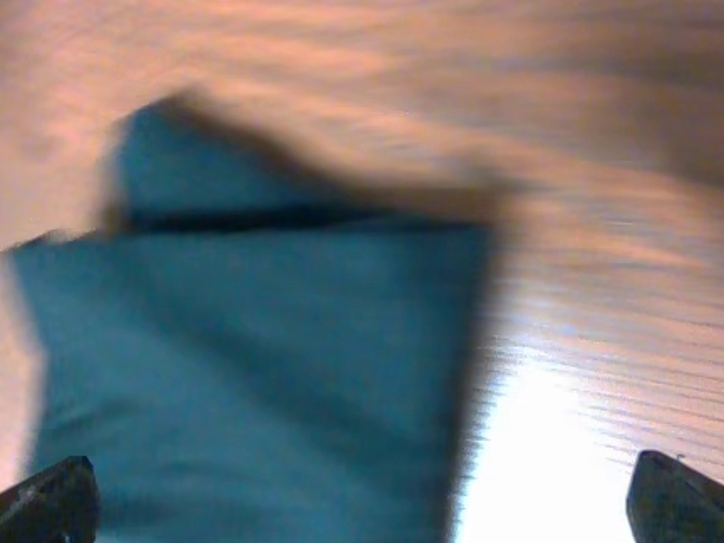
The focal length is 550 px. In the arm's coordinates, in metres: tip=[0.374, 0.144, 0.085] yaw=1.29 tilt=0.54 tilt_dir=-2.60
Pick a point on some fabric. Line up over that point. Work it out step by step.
Fabric: pixel (253, 329)
Going straight down, the gripper lands at: (473, 386)
Gap right in the image ~ -0.087 m
Gap up in the image ~ 0.014 m
Image right, in the arm's axes = (cos(yaw), sin(yaw)) = (cos(1.29), sin(1.29)) = (0.277, 0.961)
Image up, in the arm's axes = (-sin(yaw), cos(yaw)) = (-0.961, 0.277)
Move = gap right * image right + gap up * image up = -0.087 * (0.277, 0.961) + 0.014 * (-0.961, 0.277) = (-0.038, -0.080) m
New position = tip + move = (0.374, 0.144) + (-0.038, -0.080) = (0.336, 0.064) m
Distance to move = sqrt((-0.038)**2 + (-0.080)**2) = 0.089 m
Lined up before moving (within 0.02 m)? 0.089 >= 0.02, so no
